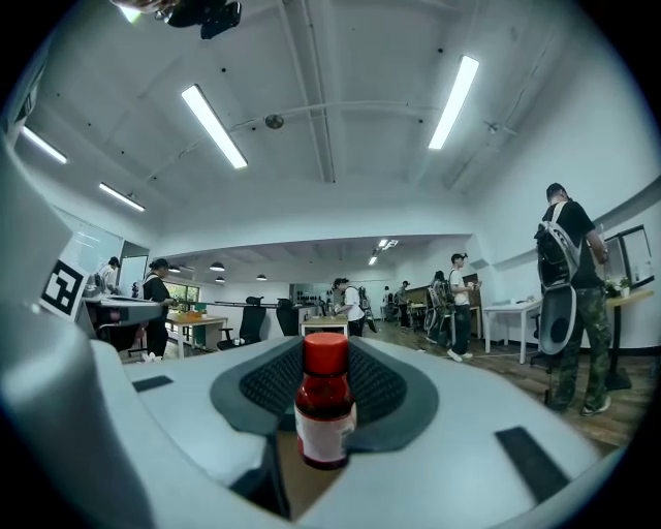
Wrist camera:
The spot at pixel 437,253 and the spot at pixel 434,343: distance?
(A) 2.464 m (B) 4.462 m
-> A
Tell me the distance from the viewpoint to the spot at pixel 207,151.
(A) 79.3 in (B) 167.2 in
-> A
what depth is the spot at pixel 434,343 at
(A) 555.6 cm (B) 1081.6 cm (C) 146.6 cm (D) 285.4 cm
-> D
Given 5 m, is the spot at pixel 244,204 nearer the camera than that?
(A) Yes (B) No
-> A
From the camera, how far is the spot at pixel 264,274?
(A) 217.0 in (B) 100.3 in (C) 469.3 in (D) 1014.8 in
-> A
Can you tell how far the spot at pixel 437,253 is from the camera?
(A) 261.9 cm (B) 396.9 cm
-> B
